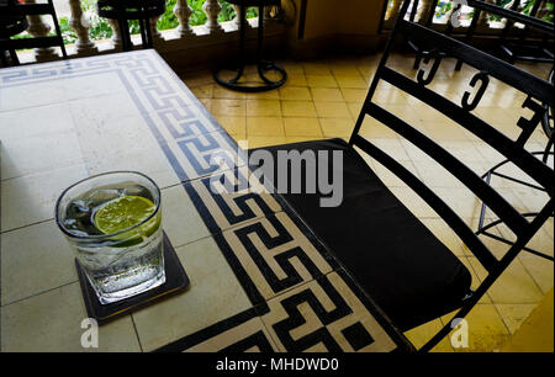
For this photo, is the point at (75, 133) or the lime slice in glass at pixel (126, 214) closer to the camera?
The lime slice in glass at pixel (126, 214).

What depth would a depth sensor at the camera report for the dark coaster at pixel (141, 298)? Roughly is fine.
408mm.

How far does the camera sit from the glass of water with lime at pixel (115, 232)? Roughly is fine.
364mm.

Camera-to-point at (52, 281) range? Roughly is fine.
414mm.

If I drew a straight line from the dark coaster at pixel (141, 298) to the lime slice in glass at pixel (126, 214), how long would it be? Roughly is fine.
75mm.

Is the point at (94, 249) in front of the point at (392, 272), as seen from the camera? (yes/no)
Yes.

